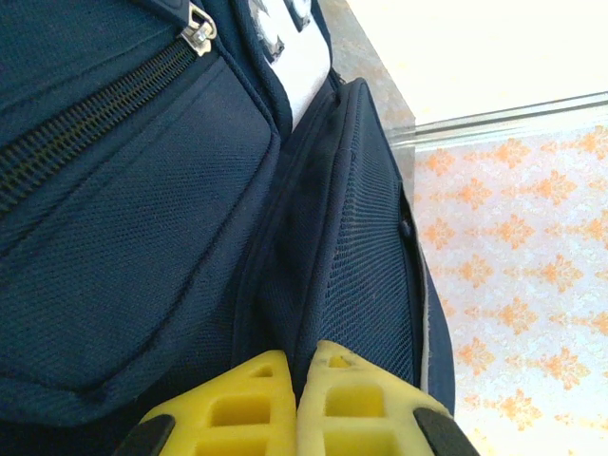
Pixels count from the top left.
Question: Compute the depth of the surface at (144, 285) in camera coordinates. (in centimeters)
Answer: It's about 8.5 cm away.

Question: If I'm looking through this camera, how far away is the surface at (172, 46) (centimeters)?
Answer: It's about 10.6 cm away.

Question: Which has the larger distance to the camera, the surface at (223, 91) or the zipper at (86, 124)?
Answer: Farther: the surface at (223, 91)

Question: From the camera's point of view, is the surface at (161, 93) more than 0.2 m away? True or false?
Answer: False.

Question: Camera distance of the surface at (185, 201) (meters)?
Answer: That's 0.100 m.

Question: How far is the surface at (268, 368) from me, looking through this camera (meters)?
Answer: Close to 0.079 m.

